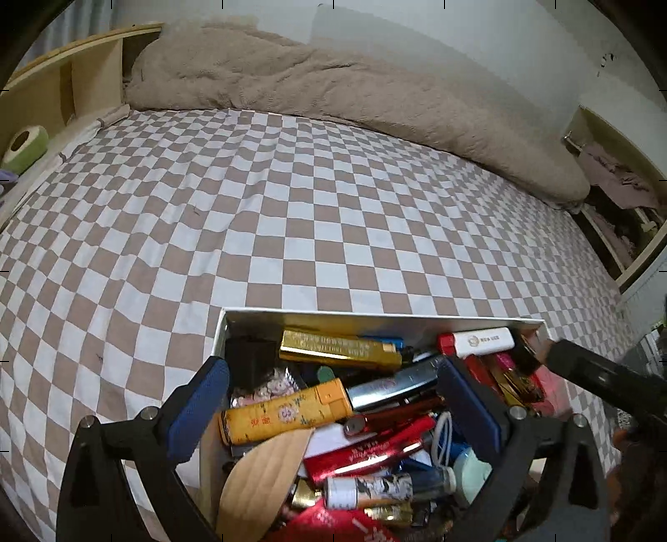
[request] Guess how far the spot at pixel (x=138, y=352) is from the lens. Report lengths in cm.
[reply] 19.5
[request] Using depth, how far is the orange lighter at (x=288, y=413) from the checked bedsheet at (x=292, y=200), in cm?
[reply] 31.8
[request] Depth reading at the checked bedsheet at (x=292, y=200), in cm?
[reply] 37.2
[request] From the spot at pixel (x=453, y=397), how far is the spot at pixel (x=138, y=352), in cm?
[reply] 26.4
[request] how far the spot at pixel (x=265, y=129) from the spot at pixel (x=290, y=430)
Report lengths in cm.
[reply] 60.4
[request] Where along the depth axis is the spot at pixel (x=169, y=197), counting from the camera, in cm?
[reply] 31.7
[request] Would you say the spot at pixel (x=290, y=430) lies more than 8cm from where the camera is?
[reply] yes
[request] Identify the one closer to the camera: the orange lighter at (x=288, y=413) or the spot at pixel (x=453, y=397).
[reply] spot at pixel (x=453, y=397)
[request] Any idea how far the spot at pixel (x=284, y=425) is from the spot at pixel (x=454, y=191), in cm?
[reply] 61.5
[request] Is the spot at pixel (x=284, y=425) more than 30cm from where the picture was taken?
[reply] no
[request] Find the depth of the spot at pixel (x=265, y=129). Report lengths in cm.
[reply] 50.6
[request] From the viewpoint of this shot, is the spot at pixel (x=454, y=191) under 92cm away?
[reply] yes
